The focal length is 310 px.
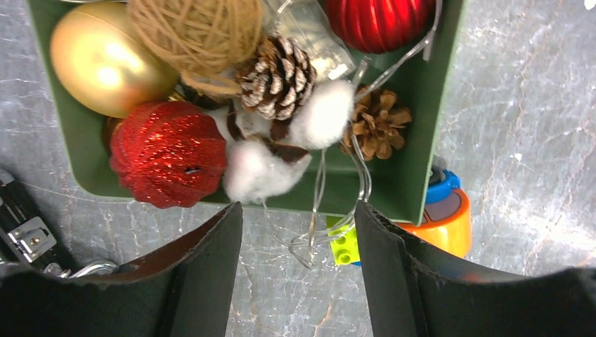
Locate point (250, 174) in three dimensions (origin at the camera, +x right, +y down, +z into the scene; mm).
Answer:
(-27, 2, 159)

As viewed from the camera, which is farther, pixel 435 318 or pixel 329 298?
pixel 329 298

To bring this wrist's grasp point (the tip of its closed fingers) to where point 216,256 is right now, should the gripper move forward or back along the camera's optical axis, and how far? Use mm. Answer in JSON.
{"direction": "back", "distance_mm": 49}

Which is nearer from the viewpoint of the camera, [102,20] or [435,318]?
[435,318]

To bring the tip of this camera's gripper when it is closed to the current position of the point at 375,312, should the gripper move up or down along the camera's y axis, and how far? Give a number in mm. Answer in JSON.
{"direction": "down", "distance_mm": 33}

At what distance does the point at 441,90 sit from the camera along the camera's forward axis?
135mm

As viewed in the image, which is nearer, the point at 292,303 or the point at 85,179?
the point at 85,179

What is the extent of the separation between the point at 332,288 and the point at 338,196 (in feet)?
0.394

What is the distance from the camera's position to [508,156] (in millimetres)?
216

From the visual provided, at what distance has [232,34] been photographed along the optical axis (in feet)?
0.416

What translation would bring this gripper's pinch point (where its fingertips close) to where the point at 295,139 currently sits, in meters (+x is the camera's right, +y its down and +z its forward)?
(-0.002, -0.034, 0.009)

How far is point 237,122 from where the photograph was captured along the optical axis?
164mm

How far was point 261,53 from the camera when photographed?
141 millimetres

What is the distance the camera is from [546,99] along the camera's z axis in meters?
0.200

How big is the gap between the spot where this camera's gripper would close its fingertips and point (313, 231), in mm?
103

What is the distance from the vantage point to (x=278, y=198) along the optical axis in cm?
18.5

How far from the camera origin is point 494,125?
20.8 centimetres

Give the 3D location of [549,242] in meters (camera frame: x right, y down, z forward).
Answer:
(0.199, 0.059, 0.243)

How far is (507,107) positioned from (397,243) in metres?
0.169

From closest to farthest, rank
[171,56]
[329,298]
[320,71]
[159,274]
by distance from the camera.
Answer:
[159,274] < [171,56] < [320,71] < [329,298]

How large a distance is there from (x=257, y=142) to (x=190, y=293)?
0.100 meters

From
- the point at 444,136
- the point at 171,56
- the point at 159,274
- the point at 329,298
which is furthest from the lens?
the point at 329,298

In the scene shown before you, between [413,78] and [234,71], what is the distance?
0.100 meters

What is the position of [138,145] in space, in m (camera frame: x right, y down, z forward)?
(-0.072, -0.011, 0.133)

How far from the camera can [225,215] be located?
12.0 cm

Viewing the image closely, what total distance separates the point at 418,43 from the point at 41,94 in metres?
0.253

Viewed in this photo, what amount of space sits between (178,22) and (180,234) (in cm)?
18.8
